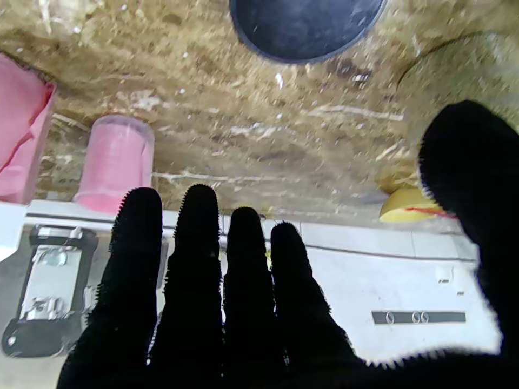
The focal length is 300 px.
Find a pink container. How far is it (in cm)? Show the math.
Position in the image: (117, 169)
Endpoints: (106, 212), (131, 118)
Apparent size = sqrt((131 - 106)^2 + (212 - 118)^2) = 97 px
True size ≈ 8.8 cm
Depth = focal length * true size / apparent size = 300 * 8.8 / 97 = 27.2 cm
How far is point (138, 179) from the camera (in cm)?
26.2
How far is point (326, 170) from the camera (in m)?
0.405
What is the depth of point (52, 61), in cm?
21.0
